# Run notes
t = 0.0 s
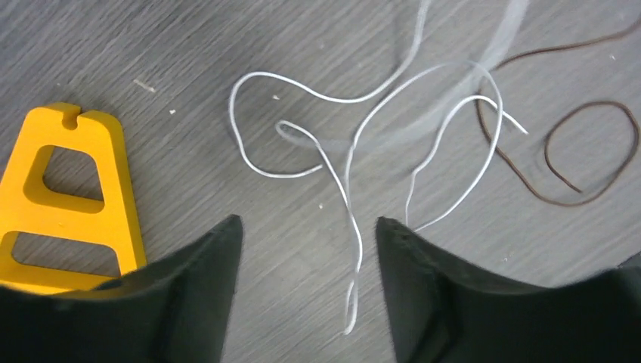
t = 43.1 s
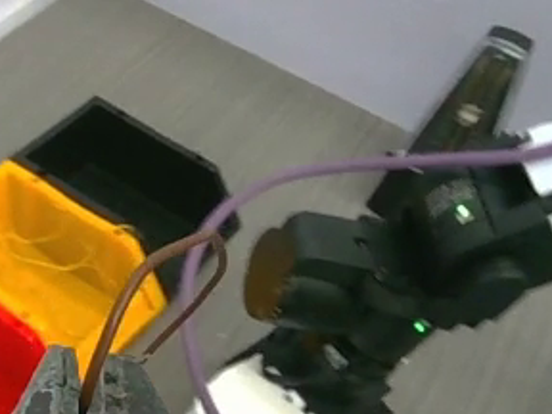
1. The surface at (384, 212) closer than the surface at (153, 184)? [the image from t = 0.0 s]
no
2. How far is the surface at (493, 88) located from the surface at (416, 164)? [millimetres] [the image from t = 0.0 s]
65 millimeters
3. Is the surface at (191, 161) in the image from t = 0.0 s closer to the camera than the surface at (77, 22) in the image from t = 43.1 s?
yes
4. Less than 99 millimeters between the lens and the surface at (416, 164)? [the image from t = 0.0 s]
no
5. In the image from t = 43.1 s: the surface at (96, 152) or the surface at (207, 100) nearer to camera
the surface at (96, 152)
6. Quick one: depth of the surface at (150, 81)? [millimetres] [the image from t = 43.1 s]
939 millimeters
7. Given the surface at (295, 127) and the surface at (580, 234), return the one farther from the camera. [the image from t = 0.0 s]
the surface at (580, 234)
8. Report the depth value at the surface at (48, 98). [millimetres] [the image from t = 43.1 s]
880 millimeters
